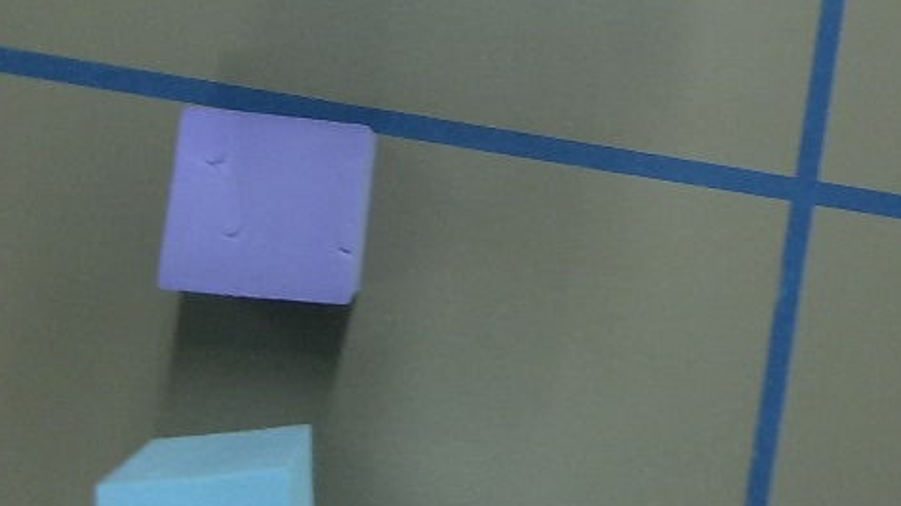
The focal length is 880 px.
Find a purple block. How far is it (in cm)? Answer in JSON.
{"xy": [269, 193], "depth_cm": 28.8}
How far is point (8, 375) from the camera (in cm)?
33.3
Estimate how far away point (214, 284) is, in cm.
28.5
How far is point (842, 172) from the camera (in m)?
0.369
